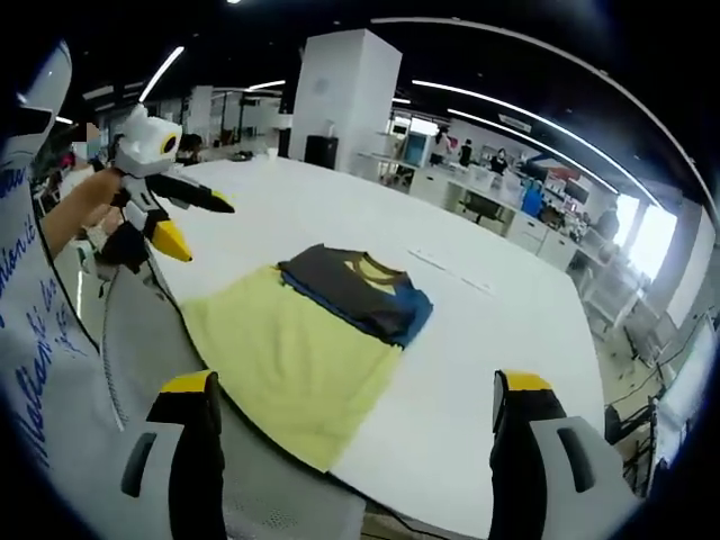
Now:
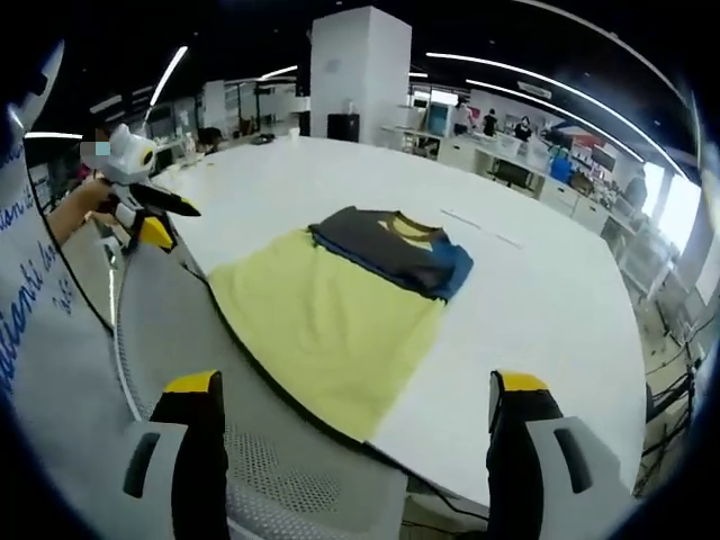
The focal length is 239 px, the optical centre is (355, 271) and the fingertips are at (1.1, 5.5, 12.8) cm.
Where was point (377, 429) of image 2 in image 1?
[339, 461]
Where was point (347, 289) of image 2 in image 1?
[311, 330]
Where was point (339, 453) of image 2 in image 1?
[301, 481]
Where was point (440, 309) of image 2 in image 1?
[397, 355]
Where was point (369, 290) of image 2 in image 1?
[332, 333]
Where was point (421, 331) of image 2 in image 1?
[379, 375]
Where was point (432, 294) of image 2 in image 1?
[391, 340]
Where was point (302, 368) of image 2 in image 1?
[268, 402]
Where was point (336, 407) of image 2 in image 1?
[300, 440]
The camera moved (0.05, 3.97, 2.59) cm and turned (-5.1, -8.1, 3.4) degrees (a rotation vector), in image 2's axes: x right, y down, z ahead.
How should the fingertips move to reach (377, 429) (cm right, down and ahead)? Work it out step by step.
In image 1: (339, 461)
Lens distortion: too large to triangulate
Depth by eye ~ 21.6 cm
Right of the camera ~ 2.4 cm
Down from the camera ~ 17.1 cm
From the fingertips = (right, down, depth) - fingertips = (2.4, 17.1, 21.6) - (1.1, 5.5, 12.8) = (1.3, 11.6, 8.8) cm
Would closing now pinch that exact spot? no
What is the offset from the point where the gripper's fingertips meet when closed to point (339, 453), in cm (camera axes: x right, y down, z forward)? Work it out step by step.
In image 1: (301, 481)
Lens distortion: too large to triangulate
Depth by eye ~ 19.5 cm
Right of the camera ~ -1.7 cm
Down from the camera ~ 19.1 cm
From the fingertips = (right, down, depth) - fingertips = (-1.7, 19.1, 19.5) - (1.1, 5.5, 12.8) = (-2.8, 13.6, 6.7) cm
Would closing now pinch that exact spot? no
